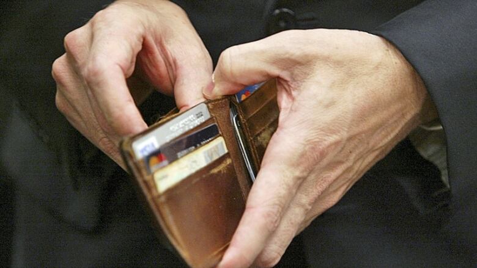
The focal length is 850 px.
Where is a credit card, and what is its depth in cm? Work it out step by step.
Location: (170, 130)
Endpoints: (134, 152), (208, 108)
Span in the image = sqrt((208 - 134)^2 + (152 - 108)^2) = 86 px
Physical span: about 6.8 cm
Depth = focal length * physical span / span in the image = 850 * 6.8 / 86 = 67.2 cm
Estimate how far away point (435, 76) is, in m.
0.789
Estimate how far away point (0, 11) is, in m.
0.909
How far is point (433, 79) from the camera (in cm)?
78.9
